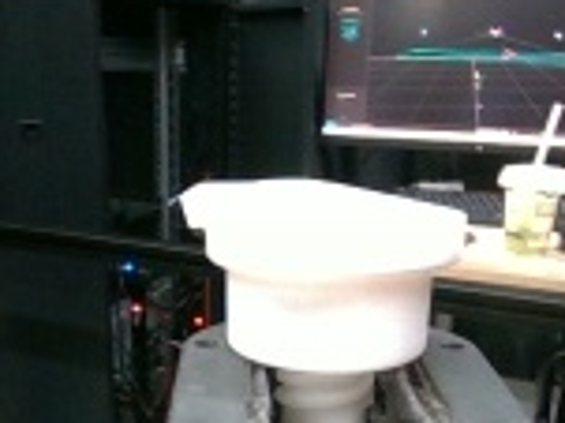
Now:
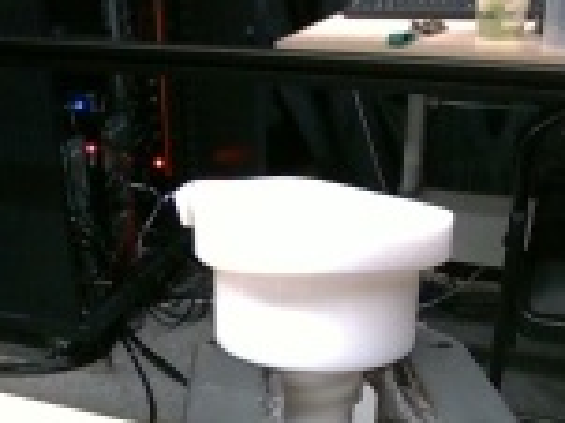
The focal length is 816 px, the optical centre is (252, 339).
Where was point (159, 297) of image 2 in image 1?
out of view
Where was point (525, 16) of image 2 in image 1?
[549, 235]
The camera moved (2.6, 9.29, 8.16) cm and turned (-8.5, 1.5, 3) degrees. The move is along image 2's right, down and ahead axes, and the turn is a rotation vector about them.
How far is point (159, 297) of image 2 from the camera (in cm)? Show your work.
In image 1: out of view, so can't triangulate
Depth ≈ 212.6 cm
